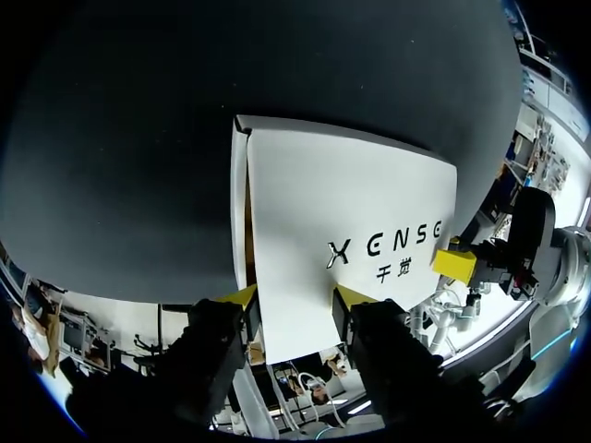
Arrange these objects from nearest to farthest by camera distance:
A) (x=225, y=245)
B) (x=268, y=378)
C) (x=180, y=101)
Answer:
(x=180, y=101) → (x=225, y=245) → (x=268, y=378)

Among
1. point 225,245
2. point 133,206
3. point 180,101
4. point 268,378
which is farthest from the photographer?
point 268,378

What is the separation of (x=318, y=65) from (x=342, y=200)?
0.085m

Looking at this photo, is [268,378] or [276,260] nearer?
[276,260]

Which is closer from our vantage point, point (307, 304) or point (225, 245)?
point (307, 304)

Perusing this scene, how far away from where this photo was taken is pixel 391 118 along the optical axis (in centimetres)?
13.2

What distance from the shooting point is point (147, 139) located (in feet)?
0.277

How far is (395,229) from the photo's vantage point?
12.0 centimetres

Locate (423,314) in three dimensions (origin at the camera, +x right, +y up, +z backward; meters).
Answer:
(1.195, -0.926, -1.396)

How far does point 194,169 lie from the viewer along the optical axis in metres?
0.110

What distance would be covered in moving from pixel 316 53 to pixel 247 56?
1.60 inches

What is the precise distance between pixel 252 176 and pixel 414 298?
0.665ft

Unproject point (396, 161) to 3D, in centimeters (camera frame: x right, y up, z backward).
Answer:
(6.0, 3.4, -10.4)

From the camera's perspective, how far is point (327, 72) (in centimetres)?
9.7

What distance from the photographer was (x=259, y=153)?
0.250 ft

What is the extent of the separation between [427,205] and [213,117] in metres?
0.161

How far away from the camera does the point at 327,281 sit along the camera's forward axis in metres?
0.107

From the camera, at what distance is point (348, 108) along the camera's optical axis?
118mm

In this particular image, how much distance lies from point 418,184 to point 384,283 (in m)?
0.079

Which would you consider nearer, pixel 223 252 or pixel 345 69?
pixel 345 69

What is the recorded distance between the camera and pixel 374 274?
0.408ft

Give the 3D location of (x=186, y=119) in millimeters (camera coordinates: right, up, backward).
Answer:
(-64, 56, -89)

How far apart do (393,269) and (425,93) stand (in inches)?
6.24
